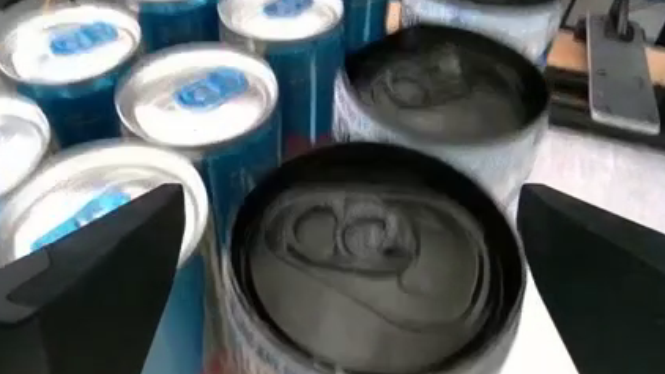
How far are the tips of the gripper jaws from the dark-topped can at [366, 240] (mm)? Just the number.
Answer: 16
